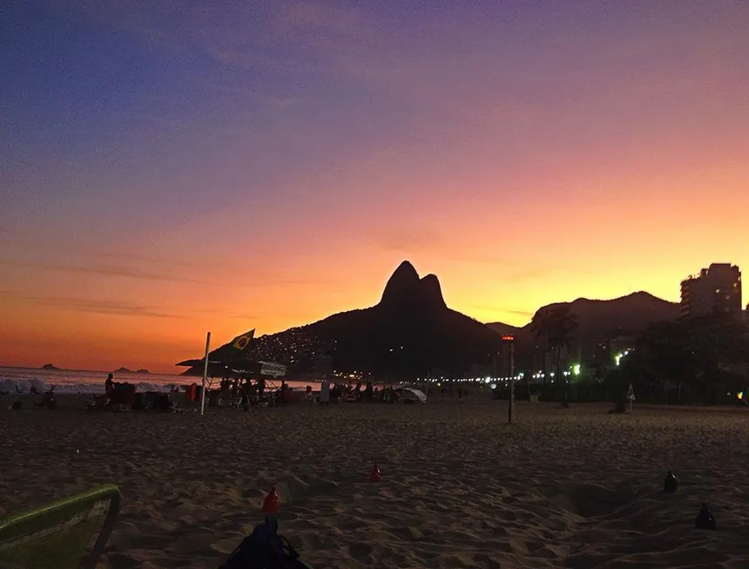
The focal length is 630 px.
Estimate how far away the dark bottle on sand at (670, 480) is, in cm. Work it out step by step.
Endpoints: (670, 471), (670, 493)
Actual span: about 26.1 cm
Span in pixels = 493 - 471 = 22 px
Depth = focal length * actual span / span in pixels = 630 * 26.1 / 22 = 747.4 cm
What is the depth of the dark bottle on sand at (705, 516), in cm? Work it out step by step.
Endpoints: (705, 502), (705, 529)
Actual span: about 24.4 cm
Span in pixels = 529 - 502 = 27 px
Depth = focal length * actual span / span in pixels = 630 * 24.4 / 27 = 569.3 cm
